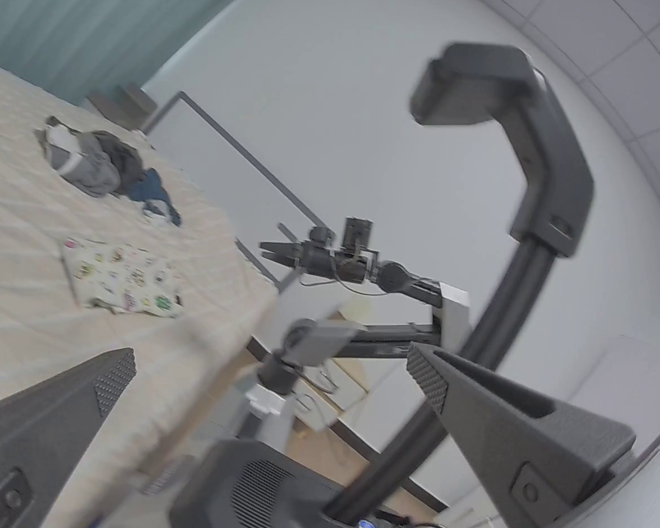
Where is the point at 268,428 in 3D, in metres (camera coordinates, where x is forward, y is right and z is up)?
(0.486, -0.097, -0.296)

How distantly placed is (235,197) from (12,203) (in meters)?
1.334

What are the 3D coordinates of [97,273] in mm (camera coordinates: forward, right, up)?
(484, -472, -39)

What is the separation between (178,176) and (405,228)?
133.9cm

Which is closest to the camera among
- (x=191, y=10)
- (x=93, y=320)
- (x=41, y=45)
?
(x=93, y=320)

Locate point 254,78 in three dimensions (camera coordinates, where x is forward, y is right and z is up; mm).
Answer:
(1634, -467, 1229)

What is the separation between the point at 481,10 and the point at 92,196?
272.6 cm

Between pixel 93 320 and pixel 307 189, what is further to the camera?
pixel 307 189

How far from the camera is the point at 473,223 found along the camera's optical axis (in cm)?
176.0

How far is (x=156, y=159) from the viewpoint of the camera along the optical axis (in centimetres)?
126.5

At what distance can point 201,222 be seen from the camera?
127.1 centimetres

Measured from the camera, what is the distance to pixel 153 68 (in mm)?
1552

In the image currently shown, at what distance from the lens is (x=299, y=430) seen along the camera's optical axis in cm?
149.2

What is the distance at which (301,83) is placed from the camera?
5.408 ft

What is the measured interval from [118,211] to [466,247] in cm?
183.0

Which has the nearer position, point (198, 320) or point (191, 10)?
point (198, 320)

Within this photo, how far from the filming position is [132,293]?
0.561m

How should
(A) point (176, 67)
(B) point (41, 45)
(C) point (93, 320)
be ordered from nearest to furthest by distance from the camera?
(C) point (93, 320), (B) point (41, 45), (A) point (176, 67)

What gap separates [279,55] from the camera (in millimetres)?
1623

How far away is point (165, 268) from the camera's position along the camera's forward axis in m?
0.686

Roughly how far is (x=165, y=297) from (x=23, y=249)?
1.151ft

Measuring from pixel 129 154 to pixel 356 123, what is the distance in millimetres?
1329

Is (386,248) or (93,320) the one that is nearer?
(93,320)
